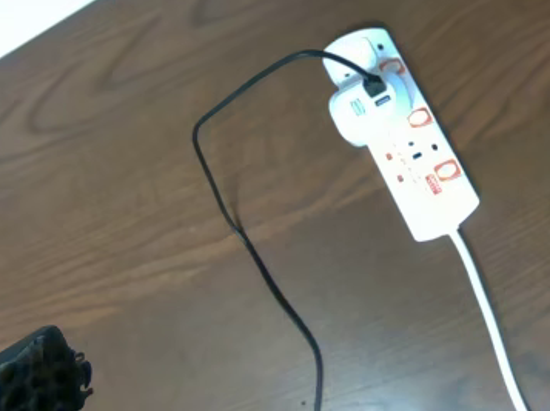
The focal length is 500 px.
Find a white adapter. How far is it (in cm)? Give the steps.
Position in the image: (387, 122)
Endpoints: (340, 39), (447, 233)
Size in the image = sqrt((447 - 340)**2 + (233 - 39)**2) = 222 px
Real size ~ 20.6 cm
Distance = focal length * real size / size in the image = 500 * 20.6 / 222 = 46.4 cm
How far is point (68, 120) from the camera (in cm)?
58.0
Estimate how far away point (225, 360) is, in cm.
48.8
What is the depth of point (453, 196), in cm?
43.5
